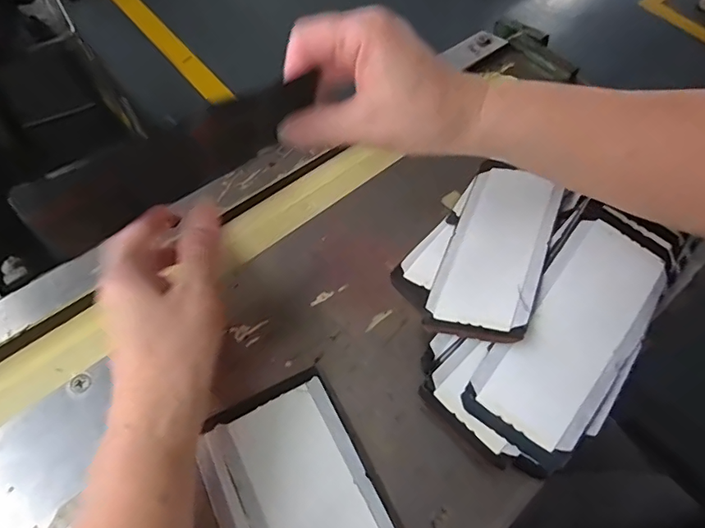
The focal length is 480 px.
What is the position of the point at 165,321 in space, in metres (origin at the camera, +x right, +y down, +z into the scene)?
(-0.092, 0.029, 0.244)

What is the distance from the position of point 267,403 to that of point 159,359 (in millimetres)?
87

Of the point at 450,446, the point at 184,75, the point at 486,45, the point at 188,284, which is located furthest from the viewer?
the point at 184,75

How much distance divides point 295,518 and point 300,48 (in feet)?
0.850

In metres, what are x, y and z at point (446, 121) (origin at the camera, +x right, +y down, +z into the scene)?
(0.051, -0.077, 0.259)

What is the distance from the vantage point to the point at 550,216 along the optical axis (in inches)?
13.45

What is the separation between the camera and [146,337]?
23.7 centimetres

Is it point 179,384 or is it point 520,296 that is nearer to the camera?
point 179,384

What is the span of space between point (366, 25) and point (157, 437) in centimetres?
22.7

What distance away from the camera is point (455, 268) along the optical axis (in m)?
0.341

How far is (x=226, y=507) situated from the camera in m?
0.270

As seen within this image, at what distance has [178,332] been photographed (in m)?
0.243

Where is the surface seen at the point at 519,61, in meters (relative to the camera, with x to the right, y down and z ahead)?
(0.176, -0.212, 0.498)

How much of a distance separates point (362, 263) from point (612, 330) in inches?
6.96

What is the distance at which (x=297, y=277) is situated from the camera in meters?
0.376

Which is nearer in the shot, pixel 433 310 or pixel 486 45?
pixel 433 310

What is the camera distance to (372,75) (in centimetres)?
25.4

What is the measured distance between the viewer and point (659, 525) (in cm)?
39.4

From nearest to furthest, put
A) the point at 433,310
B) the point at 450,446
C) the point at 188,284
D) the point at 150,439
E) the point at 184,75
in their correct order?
the point at 150,439 → the point at 188,284 → the point at 450,446 → the point at 433,310 → the point at 184,75

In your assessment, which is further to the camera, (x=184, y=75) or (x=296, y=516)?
(x=184, y=75)

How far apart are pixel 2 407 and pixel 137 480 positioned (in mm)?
153

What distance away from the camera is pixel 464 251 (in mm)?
349

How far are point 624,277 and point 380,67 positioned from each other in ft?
0.673
